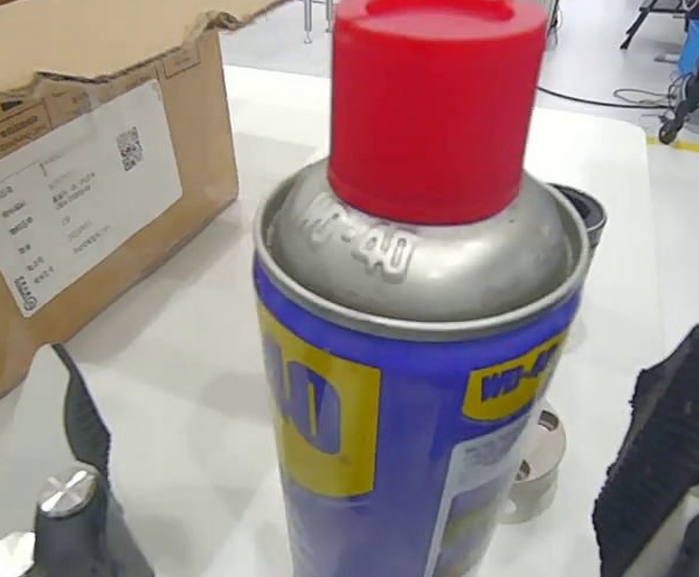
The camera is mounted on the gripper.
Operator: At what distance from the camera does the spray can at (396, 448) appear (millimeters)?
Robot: About 104mm from the camera.
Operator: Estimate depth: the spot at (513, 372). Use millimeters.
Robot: It's about 95mm away.
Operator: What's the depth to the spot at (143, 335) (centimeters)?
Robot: The camera is 31.4cm from the spot at (143, 335).
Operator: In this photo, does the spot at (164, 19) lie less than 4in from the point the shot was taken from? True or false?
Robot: False
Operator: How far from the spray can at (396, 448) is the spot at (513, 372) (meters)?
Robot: Around 0.027m, point to point.
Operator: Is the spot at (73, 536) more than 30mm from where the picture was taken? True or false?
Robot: True
